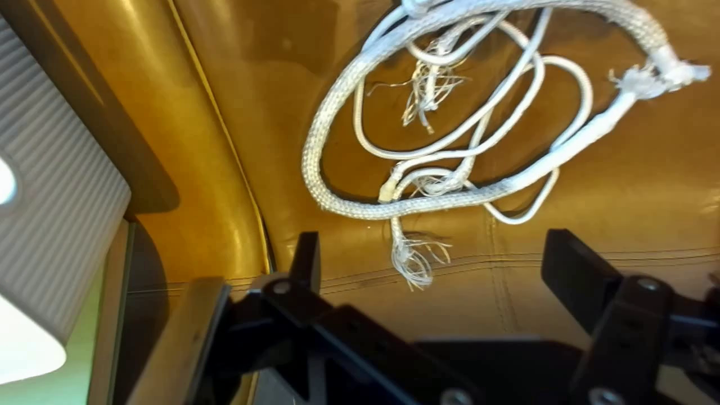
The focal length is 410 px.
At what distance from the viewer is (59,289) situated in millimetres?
255

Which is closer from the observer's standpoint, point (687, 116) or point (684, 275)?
point (687, 116)

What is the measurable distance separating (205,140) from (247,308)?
244 mm

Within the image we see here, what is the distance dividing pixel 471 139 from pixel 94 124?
29.5cm

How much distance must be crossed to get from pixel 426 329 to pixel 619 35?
0.281m

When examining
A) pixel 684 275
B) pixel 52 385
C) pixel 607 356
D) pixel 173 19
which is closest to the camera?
pixel 607 356

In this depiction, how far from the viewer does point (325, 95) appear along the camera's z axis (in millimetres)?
307

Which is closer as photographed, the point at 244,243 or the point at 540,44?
the point at 540,44

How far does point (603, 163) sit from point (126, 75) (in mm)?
380

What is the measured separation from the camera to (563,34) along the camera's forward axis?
0.936ft

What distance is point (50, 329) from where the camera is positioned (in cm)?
24.0

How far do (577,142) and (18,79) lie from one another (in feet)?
1.322

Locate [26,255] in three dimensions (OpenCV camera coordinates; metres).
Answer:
(-0.193, 0.030, 0.239)

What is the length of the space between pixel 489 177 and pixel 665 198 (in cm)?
16.0

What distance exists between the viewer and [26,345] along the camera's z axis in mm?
240

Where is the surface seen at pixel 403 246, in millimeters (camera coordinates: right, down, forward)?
(41, 42, 392)

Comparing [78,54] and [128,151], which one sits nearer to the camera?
[78,54]

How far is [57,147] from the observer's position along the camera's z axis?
0.939ft

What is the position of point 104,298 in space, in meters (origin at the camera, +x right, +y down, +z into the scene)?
(-0.212, 0.080, 0.343)

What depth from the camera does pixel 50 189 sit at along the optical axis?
0.885 ft

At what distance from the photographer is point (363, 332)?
0.090 meters

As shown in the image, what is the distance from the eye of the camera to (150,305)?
0.398 meters

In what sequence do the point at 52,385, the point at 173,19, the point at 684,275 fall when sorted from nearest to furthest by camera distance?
the point at 173,19 < the point at 52,385 < the point at 684,275
